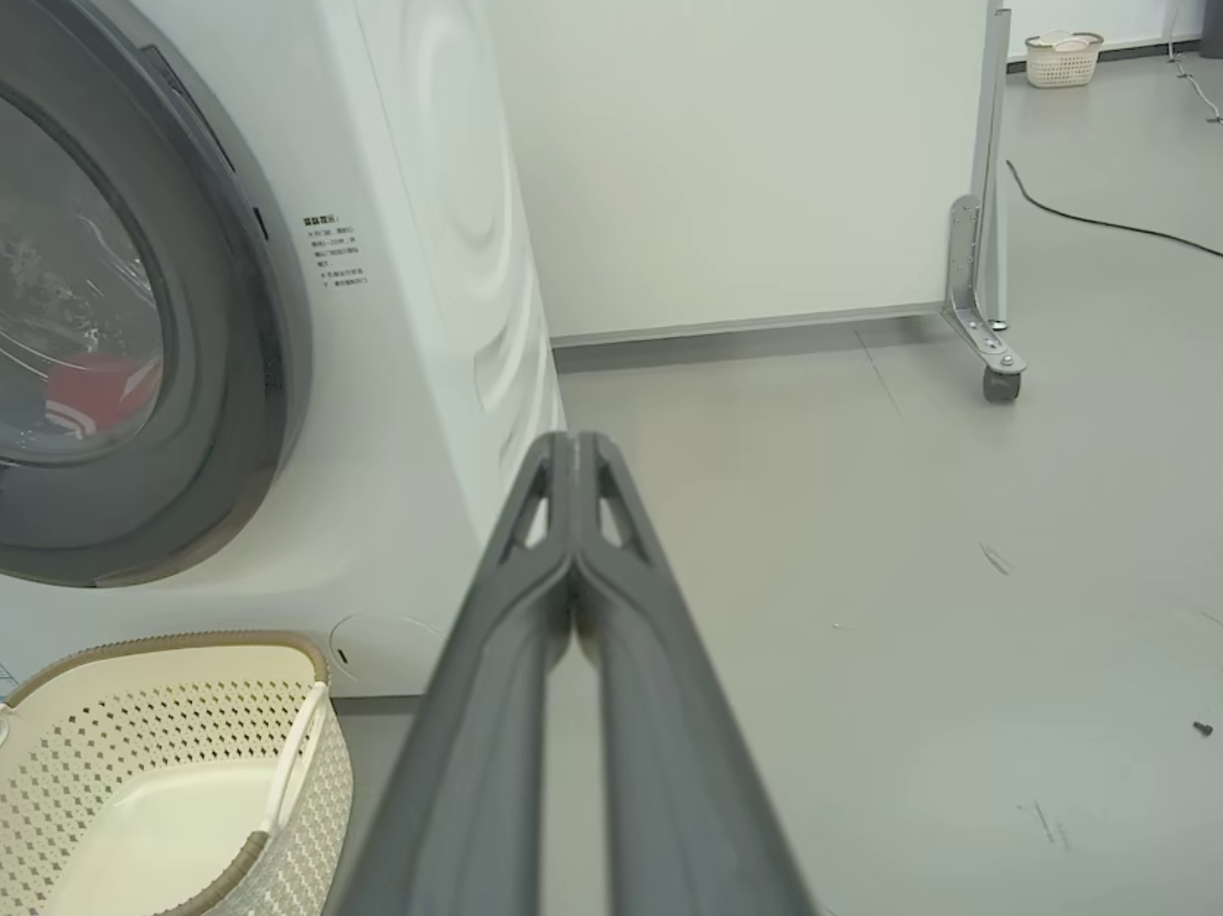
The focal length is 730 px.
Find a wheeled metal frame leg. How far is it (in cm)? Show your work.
Location: (1003, 361)
Edge pixels: (950, 213), (1001, 401)
Size in the image = sqrt((1001 - 950)^2 + (401 - 213)^2) = 195 px
Physical size: about 26.1 cm
Distance = focal length * physical size / size in the image = 730 * 26.1 / 195 = 97.7 cm
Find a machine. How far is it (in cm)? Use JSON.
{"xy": [214, 232], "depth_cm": 38.6}
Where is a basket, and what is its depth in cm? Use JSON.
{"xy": [156, 796], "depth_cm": 64.6}
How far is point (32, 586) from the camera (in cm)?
62.6
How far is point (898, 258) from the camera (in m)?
1.002
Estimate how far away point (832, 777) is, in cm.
56.4
